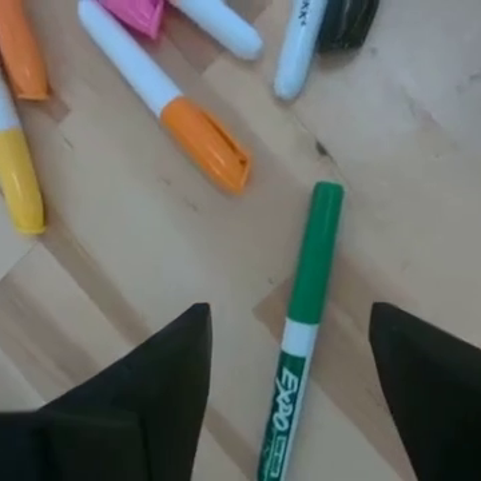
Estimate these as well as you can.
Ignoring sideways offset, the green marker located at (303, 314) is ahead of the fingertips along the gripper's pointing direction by 0.03 m.
